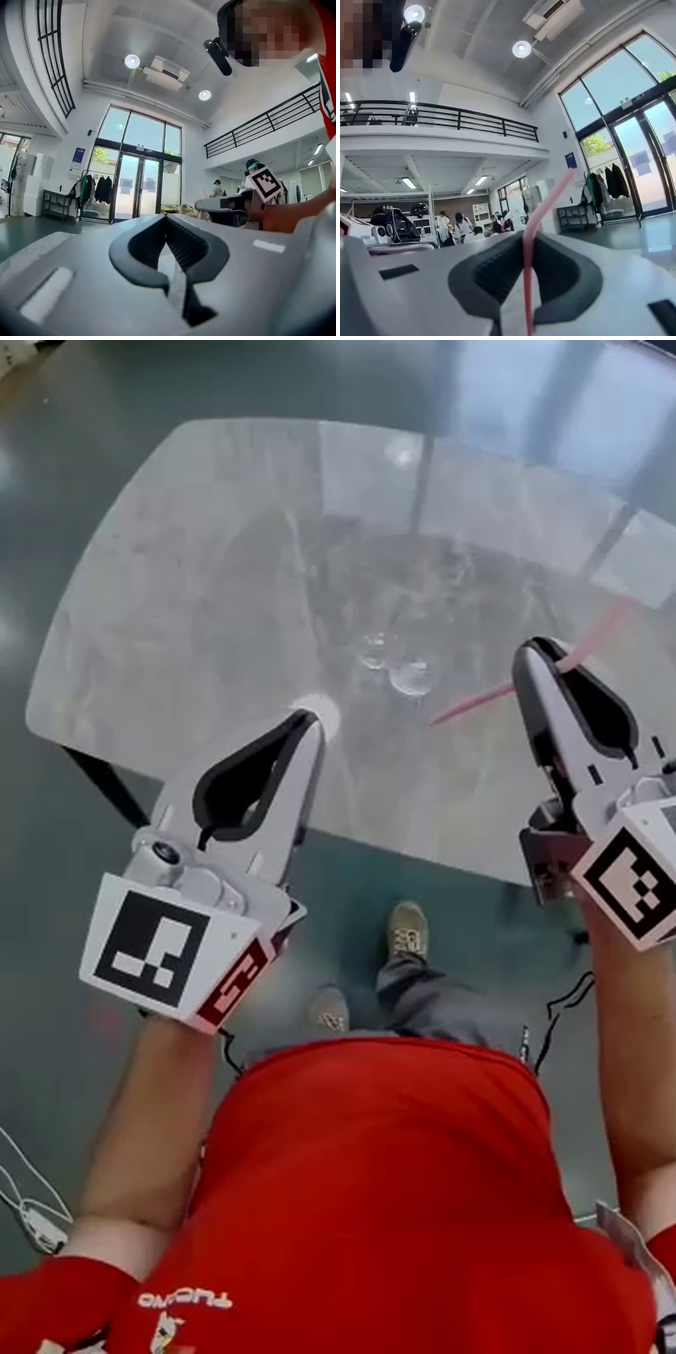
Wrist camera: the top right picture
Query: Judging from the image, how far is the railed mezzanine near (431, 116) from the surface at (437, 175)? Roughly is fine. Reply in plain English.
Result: The distance is about 7 ft.
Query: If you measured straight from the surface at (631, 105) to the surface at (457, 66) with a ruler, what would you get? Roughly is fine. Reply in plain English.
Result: My estimate is 18 ft.
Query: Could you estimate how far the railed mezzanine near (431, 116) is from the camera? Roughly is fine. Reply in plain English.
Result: 9 ft, roughly.
